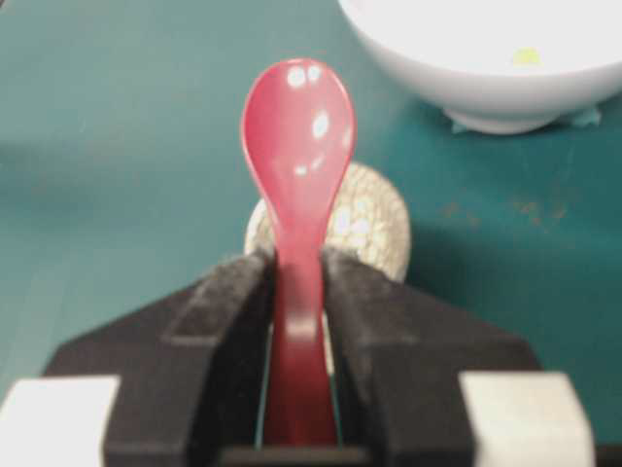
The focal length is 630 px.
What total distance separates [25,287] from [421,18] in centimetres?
23.1

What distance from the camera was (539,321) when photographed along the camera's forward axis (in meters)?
0.242

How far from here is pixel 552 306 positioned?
0.245m

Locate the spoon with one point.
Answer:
[298, 126]

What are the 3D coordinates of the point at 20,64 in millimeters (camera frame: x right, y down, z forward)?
(-181, -113, 399)

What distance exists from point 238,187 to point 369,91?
0.289ft

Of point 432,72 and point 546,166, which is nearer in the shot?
point 432,72

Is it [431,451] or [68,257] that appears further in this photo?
[68,257]

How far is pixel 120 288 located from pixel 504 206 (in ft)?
0.570

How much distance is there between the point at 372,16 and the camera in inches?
11.55

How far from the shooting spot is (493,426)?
7.1cm

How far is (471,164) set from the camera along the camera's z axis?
0.293 m

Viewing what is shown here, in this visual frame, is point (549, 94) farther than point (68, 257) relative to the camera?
No

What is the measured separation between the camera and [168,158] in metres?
0.328

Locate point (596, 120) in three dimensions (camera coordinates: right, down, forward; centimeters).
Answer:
(13.5, -5.7, 29.4)

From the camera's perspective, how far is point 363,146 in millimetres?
311

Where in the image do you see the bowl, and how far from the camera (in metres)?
[466, 92], 0.238 metres

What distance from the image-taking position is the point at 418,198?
28.6 centimetres

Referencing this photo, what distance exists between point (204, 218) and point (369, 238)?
8.7cm
